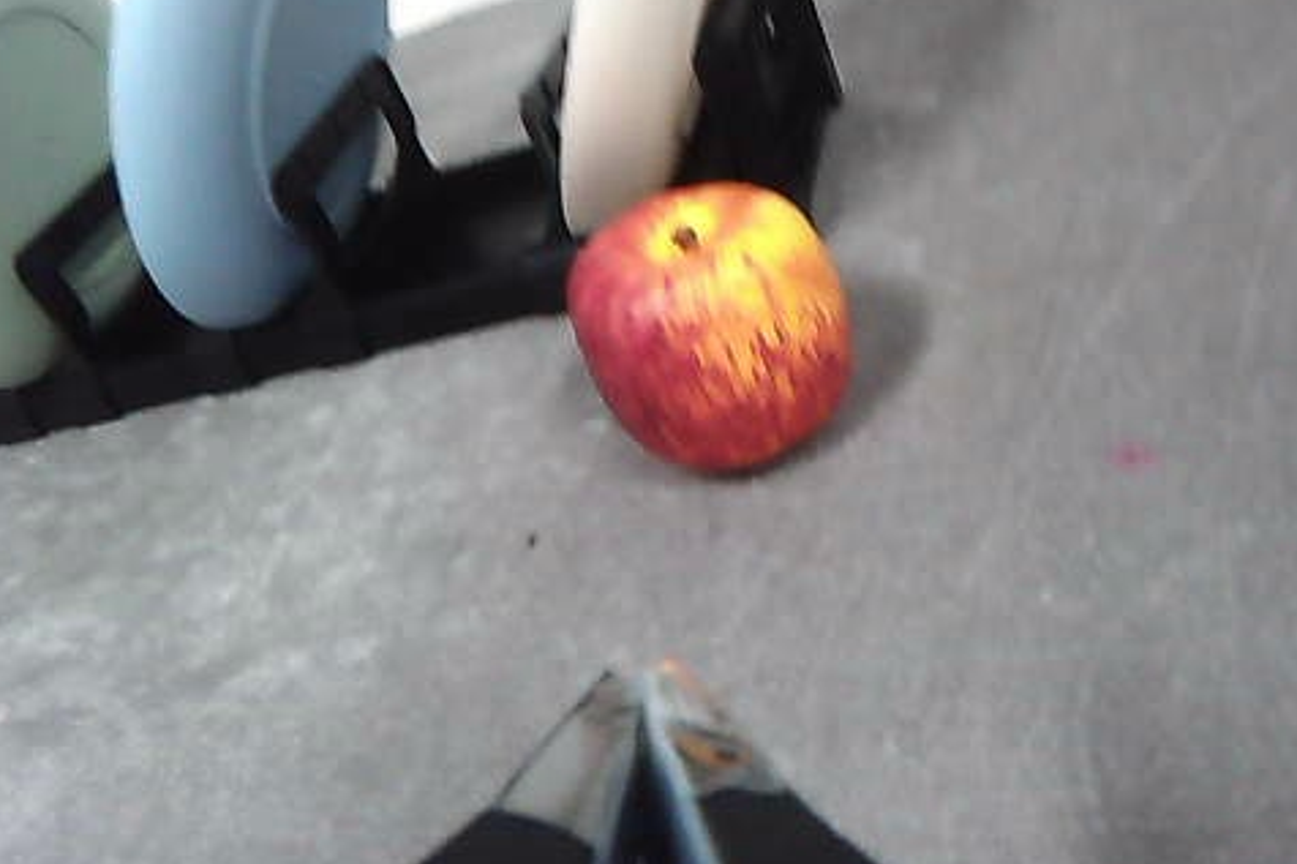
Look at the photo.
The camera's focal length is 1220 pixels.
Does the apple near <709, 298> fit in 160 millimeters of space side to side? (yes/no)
Yes.
